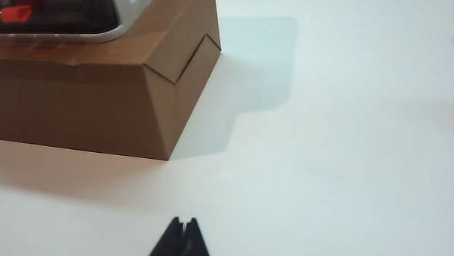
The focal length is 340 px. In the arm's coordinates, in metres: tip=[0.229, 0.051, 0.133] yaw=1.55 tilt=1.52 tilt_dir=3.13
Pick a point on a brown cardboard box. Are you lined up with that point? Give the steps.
Brown cardboard box: at (86, 101)
Where the gripper would land if it went straight down: below the image
Error right in the image ≈ -0.099 m
Error up in the image ≈ 0.154 m
Image right, in the arm's axes = (cos(yaw), sin(yaw)) = (cos(1.55), sin(1.55)) = (0.021, 1.000)
Image up, in the arm's axes = (-sin(yaw), cos(yaw)) = (-1.000, 0.021)
Move = error right * image right + error up * image up = -0.099 * (0.021, 1.000) + 0.154 * (-1.000, 0.021) = (-0.156, -0.096) m
New position = tip + move = (0.229, 0.051) + (-0.156, -0.096) = (0.073, -0.045) m
Distance to move = sqrt((-0.156)^2 + (-0.096)^2) = 0.183 m
Lined up (within 0.02 m)? 0.183 >= 0.02, so no
